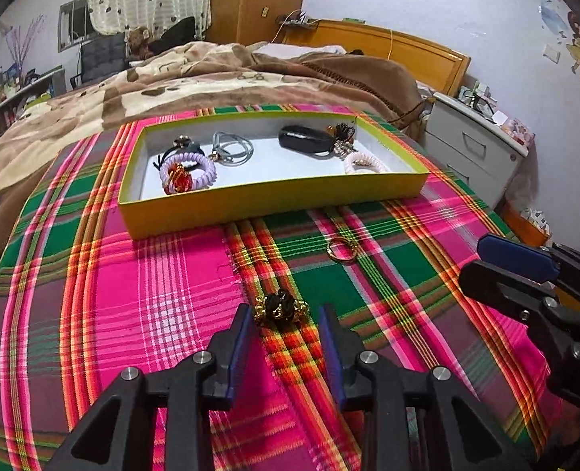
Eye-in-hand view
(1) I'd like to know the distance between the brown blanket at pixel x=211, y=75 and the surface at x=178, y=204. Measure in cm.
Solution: about 93.6 cm
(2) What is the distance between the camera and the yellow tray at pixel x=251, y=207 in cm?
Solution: about 17.5 cm
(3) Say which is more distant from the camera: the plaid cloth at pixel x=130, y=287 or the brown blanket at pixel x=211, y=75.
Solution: the brown blanket
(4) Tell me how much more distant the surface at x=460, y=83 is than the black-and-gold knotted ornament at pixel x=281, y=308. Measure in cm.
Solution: about 69.5 cm
